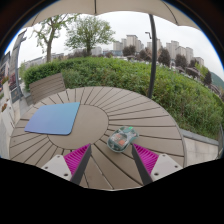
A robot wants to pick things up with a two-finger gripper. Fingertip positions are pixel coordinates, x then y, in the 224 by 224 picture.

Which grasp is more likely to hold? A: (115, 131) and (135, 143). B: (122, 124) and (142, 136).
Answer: A

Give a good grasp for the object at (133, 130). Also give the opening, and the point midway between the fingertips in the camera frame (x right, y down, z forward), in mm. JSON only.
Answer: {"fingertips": [[112, 132], [134, 146]], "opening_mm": 80, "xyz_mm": [29, 78, 236]}

